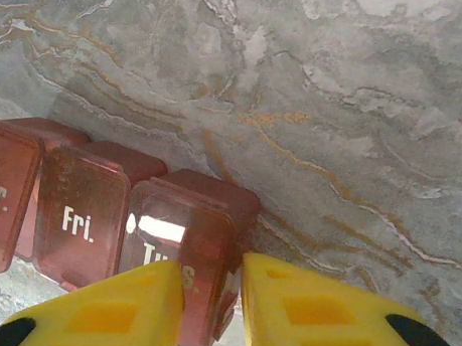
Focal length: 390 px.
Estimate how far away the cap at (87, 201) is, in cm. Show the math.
Real span ≈ 4.2 cm
Opposite edges: (50, 276), (117, 143)
Span in the image = √((117 - 50)² + (276 - 143)²) = 149 px
Distance = focal length · real span / span in the image = 390 · 4.2 / 149 = 11.0 cm
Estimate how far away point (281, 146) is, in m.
0.103
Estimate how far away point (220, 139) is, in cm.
10.9
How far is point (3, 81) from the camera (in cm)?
14.2
